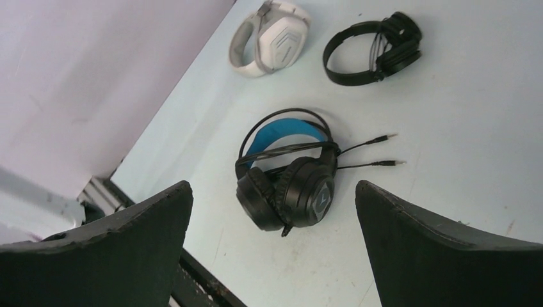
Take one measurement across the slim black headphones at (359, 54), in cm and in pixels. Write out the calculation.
Actual size ≈ 18.6 cm
Endpoints: (324, 65), (422, 36)
Apparent size = sqrt((422 - 324)^2 + (65 - 36)^2) = 102 px
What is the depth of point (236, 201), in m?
0.517
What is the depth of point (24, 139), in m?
0.631
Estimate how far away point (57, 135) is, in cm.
67.8
